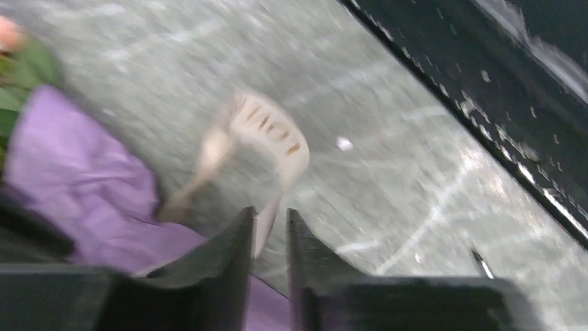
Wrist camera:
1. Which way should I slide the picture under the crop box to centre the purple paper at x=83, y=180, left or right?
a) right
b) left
a)
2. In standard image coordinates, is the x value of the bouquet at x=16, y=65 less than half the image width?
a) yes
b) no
a)
